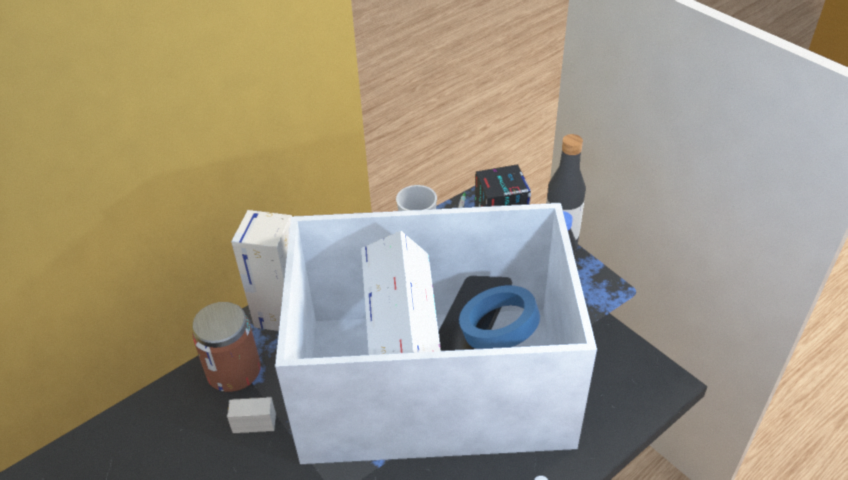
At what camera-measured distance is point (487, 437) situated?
43.05 inches

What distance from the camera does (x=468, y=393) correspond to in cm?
102.1

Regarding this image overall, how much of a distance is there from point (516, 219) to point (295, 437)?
16.72 inches

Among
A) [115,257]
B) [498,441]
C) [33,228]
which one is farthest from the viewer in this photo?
[115,257]

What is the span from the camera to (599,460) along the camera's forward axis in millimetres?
1111

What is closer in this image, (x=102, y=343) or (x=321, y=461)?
(x=321, y=461)

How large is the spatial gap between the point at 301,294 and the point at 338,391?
0.19 m

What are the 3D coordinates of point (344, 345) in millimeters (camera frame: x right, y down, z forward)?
(-122, 162, 1260)

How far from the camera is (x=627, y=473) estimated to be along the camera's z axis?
182.3 cm

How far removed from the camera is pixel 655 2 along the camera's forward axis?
49.97 inches

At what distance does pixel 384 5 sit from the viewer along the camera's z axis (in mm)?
3362

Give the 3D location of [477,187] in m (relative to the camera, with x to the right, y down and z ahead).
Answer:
(0.089, -0.087, 1.364)

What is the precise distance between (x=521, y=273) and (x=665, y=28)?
446 millimetres

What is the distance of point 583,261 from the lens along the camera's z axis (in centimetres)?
137.8

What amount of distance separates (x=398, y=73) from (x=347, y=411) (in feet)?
6.99

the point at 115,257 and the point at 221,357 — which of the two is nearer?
the point at 221,357

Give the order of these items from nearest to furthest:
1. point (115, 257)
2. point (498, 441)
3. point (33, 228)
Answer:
point (498, 441) → point (33, 228) → point (115, 257)

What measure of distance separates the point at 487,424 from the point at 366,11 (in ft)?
8.41

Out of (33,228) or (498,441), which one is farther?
(33,228)

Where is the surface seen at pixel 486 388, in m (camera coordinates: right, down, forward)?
(0.077, 0.184, 1.015)

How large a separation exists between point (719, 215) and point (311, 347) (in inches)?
27.95

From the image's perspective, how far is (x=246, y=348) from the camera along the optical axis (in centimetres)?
116.4

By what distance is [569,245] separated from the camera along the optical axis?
109.5cm
